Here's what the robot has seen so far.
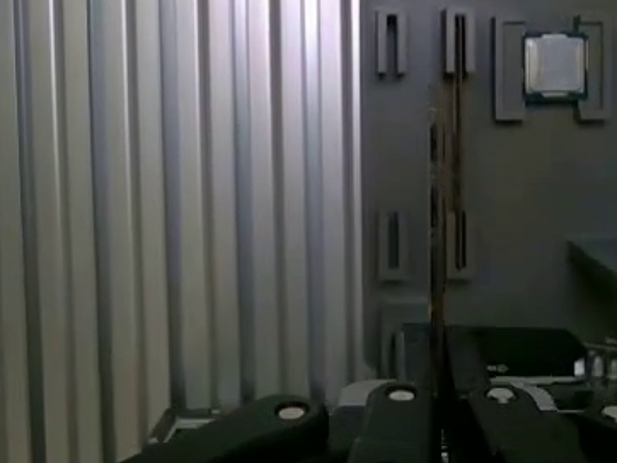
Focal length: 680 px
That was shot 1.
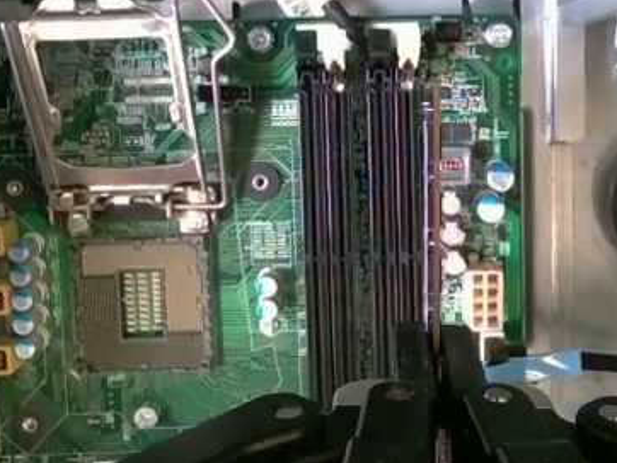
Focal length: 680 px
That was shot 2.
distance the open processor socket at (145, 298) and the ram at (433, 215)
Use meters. 0.093
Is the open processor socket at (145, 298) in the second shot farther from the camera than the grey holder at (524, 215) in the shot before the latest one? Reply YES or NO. NO
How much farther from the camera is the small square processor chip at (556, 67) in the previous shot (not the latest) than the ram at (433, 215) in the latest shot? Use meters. 0.161
